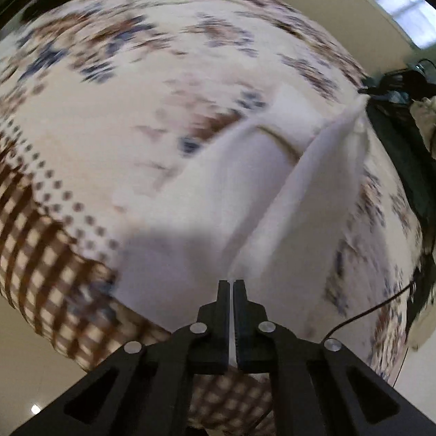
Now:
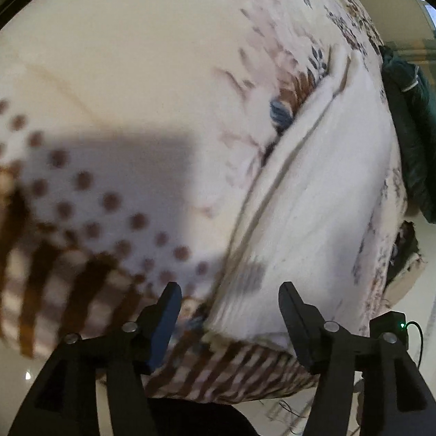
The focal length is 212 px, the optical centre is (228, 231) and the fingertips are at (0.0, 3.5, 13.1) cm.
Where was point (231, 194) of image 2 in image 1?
[139, 199]
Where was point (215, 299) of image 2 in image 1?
[122, 273]
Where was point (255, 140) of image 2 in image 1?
[161, 165]
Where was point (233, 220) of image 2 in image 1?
[140, 216]
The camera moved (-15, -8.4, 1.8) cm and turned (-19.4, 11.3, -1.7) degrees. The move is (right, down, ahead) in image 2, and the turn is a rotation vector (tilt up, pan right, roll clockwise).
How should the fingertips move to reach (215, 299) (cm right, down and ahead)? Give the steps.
In image 1: (122, 273)
Lens distortion: too large to triangulate
Depth by eye ≈ 16.3 cm
Right of the camera ≈ -1.0 cm
Down from the camera ≈ 5.4 cm
Offset = (right, down, depth) − fingertips = (-1.0, 5.4, 16.3) − (0.0, 3.5, 13.1) = (-1.0, 1.9, 3.2) cm
Would the fingertips close on that exact spot? no
